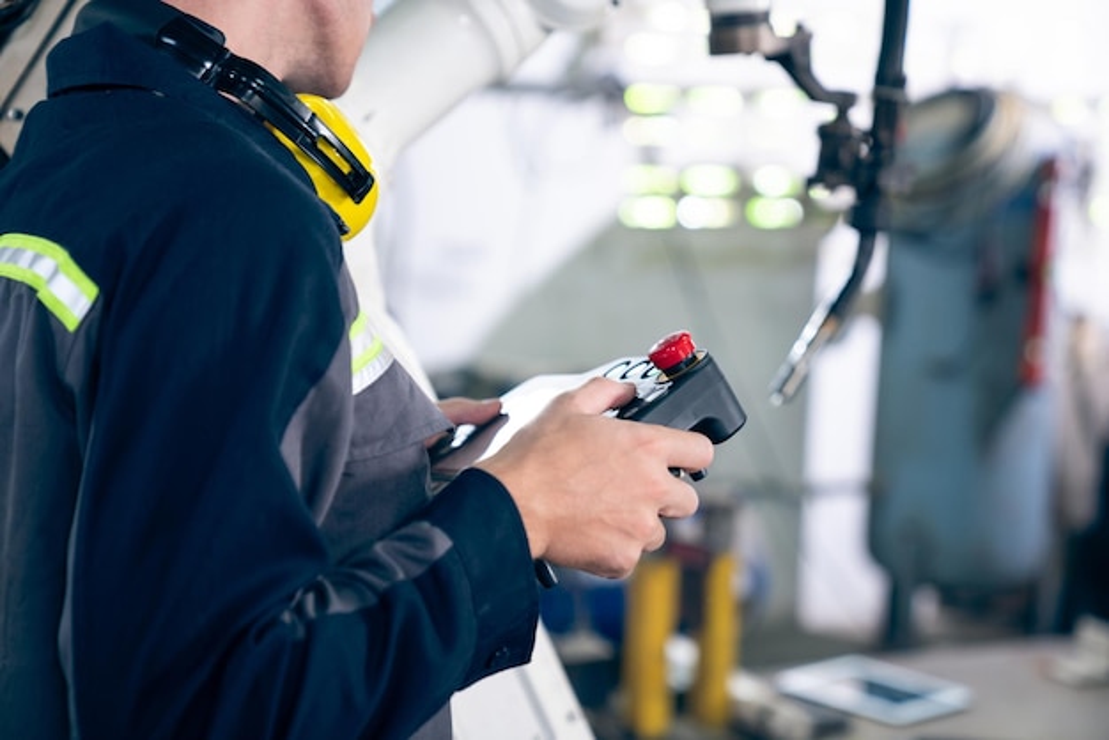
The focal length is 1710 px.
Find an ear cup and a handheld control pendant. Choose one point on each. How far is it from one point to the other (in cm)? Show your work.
Ear cup: at (321, 176), depth ≈ 119.6 cm
Handheld control pendant: at (658, 402), depth ≈ 116.4 cm
Offset in the image plane ≈ 28.1 cm
Depth offset = 119.6 - 116.4 = 3.2 cm
Total distance = sqrt(offset in the image plane^2 + depth offset^2) = sqrt(28.1^2 + 3.2^2) = 28.3 cm
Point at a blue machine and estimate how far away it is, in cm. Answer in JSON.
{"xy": [964, 356], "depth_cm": 420.8}
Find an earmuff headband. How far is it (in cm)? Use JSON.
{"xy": [263, 100], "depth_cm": 112.3}
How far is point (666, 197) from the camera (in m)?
4.715
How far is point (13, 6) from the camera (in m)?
1.415
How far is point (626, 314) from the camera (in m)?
4.806
